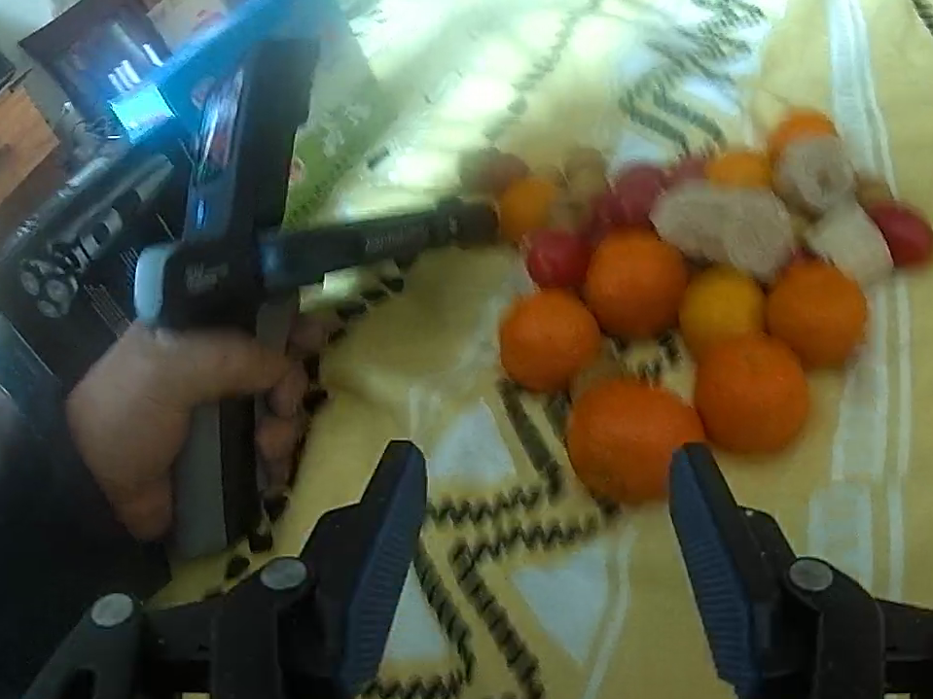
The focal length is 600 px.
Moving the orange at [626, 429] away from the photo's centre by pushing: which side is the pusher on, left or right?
left
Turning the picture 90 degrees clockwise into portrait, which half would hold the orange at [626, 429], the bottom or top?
bottom
